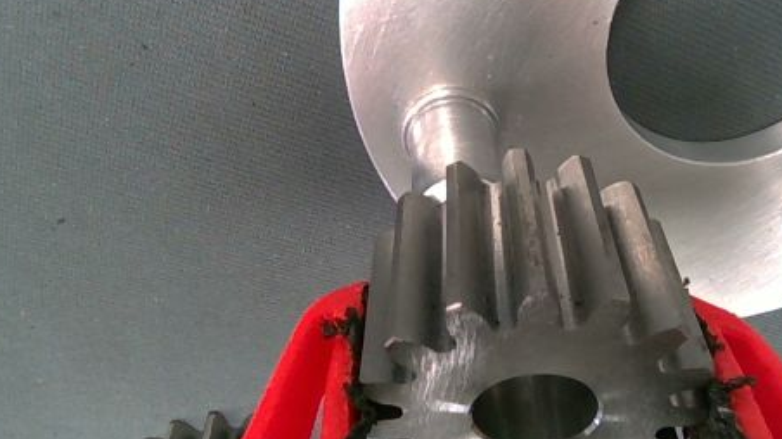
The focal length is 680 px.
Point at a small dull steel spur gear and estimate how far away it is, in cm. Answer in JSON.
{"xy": [537, 353], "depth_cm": 7.3}
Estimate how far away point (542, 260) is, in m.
0.072
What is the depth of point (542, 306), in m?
0.069
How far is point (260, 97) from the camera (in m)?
0.121
